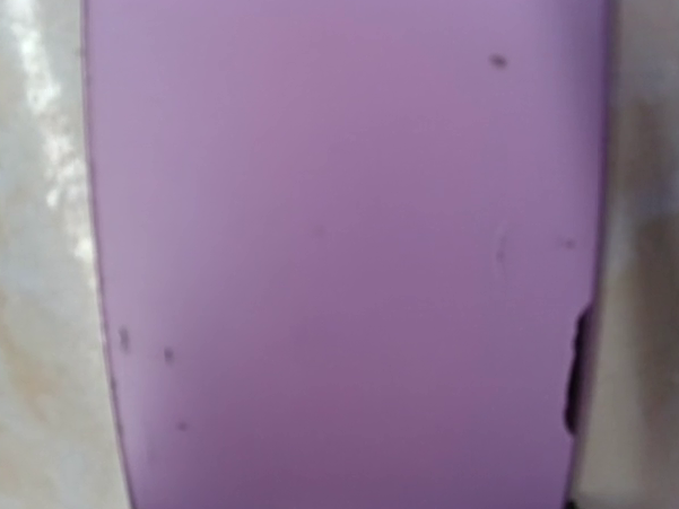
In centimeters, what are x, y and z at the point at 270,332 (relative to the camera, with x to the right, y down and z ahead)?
(-1.0, 1.1, 8.0)

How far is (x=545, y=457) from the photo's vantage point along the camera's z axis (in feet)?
0.27

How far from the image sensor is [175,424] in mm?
83

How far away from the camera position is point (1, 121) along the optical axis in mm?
79

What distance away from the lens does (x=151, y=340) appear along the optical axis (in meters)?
0.08

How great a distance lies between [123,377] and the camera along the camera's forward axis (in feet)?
0.27

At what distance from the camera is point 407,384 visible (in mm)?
81

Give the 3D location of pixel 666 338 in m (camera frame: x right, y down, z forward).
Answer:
(0.052, 0.013, 0.084)

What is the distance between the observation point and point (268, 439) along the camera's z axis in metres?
0.08

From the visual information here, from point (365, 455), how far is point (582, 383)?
1.37 inches

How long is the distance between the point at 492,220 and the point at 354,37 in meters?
0.03

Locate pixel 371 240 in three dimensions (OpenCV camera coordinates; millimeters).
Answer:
(4, -2, 78)

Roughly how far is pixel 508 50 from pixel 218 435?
6.9 cm

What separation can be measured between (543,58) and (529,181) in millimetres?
17

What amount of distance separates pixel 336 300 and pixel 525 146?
34 millimetres

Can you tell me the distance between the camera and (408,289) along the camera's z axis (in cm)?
7.9

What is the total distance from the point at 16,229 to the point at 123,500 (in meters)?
0.05

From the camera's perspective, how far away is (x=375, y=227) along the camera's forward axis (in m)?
0.08
